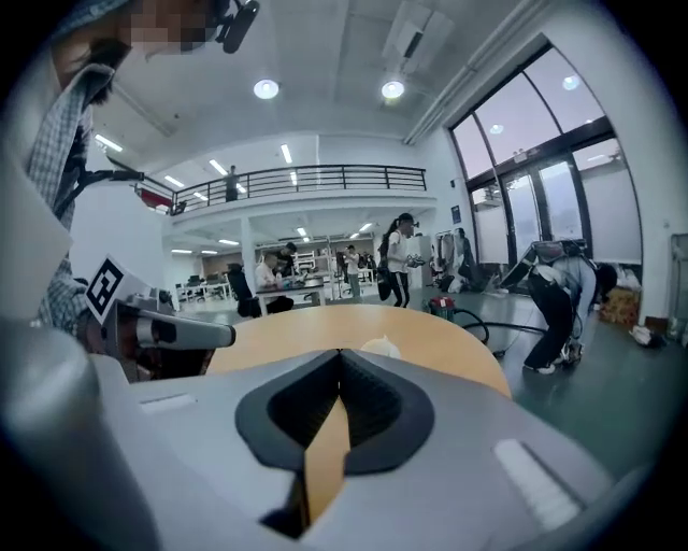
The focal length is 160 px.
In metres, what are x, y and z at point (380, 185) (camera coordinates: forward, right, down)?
(3.145, 0.745, -1.829)

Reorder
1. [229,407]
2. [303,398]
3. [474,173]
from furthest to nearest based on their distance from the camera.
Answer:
[474,173] > [303,398] > [229,407]

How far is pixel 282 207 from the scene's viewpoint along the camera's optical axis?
282.1 cm

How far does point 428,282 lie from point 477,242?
1.335 meters

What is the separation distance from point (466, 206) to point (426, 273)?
161.9cm

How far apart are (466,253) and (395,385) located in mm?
3389

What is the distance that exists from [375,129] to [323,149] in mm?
1257

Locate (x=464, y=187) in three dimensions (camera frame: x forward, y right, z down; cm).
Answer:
(245.3, 227.4, -160.1)

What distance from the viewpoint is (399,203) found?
10.171 ft

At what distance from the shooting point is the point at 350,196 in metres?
2.956

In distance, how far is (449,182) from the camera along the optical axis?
8.618ft

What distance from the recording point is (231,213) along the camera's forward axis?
2.692 m

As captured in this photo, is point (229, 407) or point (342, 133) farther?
point (342, 133)

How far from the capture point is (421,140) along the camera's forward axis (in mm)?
2932

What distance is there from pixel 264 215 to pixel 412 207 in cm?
299.8

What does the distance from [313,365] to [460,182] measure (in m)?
3.662

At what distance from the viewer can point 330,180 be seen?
9.999ft

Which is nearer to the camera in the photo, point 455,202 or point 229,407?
point 229,407

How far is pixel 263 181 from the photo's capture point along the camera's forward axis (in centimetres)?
294.5

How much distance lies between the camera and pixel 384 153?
3.085 m

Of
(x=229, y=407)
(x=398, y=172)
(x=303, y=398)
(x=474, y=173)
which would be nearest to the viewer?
(x=229, y=407)

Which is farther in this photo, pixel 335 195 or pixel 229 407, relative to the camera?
pixel 335 195

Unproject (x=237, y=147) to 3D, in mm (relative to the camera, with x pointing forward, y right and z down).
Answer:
(2668, -2374, -2748)
